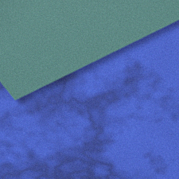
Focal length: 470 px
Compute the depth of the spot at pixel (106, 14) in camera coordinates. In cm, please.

18.2 cm.

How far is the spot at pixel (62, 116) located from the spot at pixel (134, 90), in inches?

1.4 in.

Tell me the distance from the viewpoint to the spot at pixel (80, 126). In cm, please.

21.6 cm.

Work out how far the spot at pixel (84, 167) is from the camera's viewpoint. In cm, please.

23.0 cm.

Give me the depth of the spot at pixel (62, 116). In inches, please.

8.4 in.

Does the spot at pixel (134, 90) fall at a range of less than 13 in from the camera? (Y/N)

Y.

